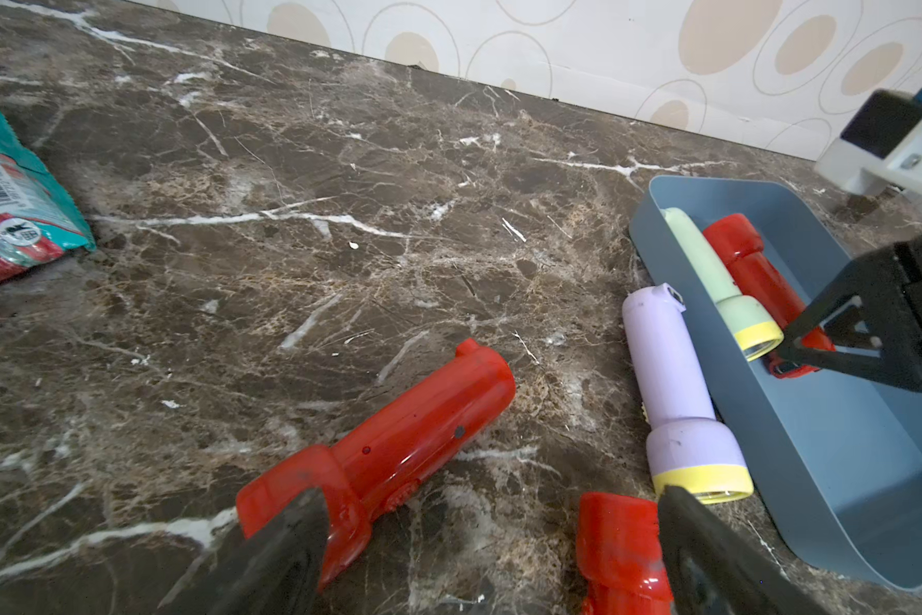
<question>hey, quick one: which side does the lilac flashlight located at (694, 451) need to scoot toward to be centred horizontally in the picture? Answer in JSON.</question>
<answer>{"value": "left"}</answer>
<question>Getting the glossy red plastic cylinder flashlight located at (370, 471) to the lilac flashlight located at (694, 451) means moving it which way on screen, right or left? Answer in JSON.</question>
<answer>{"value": "right"}</answer>
